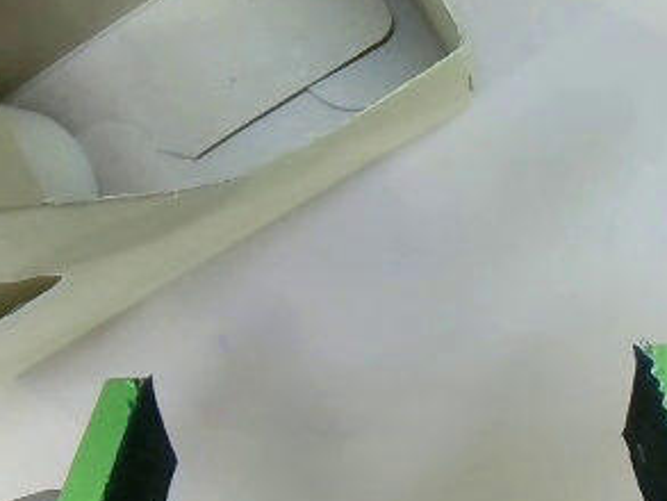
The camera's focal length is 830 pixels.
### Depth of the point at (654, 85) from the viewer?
The distance between the lens and the point at (654, 85) is 22.4 centimeters.

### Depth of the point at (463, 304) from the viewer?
The distance between the lens and the point at (463, 304) is 23.7 centimeters.

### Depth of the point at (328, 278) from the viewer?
The distance between the lens and the point at (328, 278) is 24.5 centimeters.

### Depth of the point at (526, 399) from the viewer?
The distance between the lens and the point at (526, 399) is 23.5 centimeters.

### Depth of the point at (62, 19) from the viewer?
The distance between the lens and the point at (62, 19) is 23.3 centimeters.

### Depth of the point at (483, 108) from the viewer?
The distance between the lens and the point at (483, 108) is 23.4 centimeters.

